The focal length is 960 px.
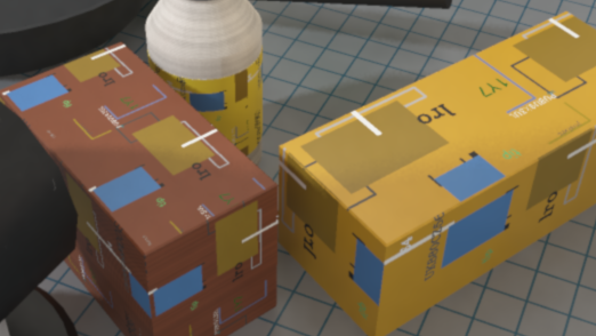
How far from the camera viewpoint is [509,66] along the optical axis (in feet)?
1.522

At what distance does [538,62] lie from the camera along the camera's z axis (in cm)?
46.7

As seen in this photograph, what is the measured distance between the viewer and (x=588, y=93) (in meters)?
0.450

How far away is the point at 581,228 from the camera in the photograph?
1.553ft

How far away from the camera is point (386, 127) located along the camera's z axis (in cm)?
42.9

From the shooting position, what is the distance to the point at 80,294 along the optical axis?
0.437 metres

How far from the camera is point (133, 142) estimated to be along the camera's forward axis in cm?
39.7

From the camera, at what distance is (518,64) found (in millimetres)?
465
